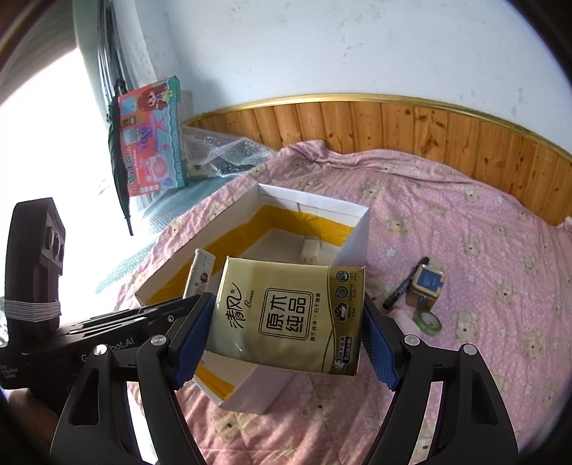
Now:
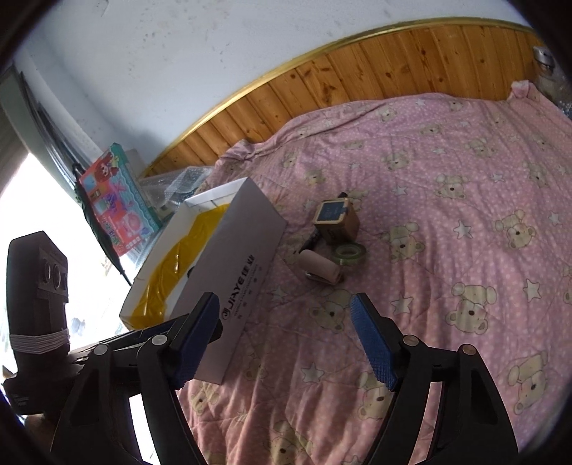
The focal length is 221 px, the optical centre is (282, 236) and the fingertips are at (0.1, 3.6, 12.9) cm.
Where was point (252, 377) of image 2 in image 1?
[308, 415]
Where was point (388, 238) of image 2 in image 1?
[456, 318]
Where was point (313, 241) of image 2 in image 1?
[397, 296]
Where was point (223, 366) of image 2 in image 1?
[270, 396]
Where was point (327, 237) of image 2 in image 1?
[412, 298]
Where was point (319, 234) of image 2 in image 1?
[403, 291]
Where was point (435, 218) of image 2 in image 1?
[490, 314]
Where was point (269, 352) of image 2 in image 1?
[339, 398]
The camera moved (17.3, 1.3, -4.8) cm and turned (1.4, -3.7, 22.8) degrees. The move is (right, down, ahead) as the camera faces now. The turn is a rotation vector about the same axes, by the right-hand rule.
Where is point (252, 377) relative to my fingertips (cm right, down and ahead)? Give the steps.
Match in image 1: (308, 415)
Lens distortion: too large to triangulate
Estimated depth ≈ 24.9 cm
Right of the camera ≈ -4.1 cm
Down from the camera ≈ 18.7 cm
Offset = (right, down, depth) - fingertips = (-4.1, 18.7, 24.9) - (0.1, 3.6, 12.9) = (-4.2, 15.1, 12.0) cm
Between the fingers? no
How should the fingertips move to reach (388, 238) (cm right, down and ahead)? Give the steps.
Match in image 1: (456, 318)
Lens distortion: too large to triangulate
Estimated depth ≈ 27.6 cm
Right of the camera ≈ 14.3 cm
Down from the camera ≈ 0.2 cm
Offset = (right, down, depth) - fingertips = (14.3, 0.2, 27.6) - (0.1, 3.6, 12.9) = (14.2, -3.4, 14.7) cm
Between the fingers? no
